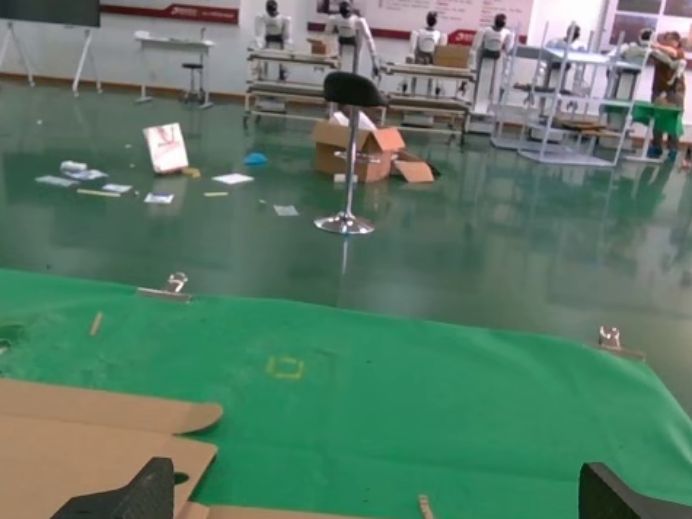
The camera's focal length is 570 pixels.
Let me know the depth of the spot at column 37, row 289. Measure in m. Leave out the unit.
0.76
What is the depth value of the spot at column 246, row 171 in m? Leave out the unit.
4.18
Tell me: the spot at column 376, row 226 or the spot at column 622, row 88, which is nearer the camera?
spot at column 376, row 226
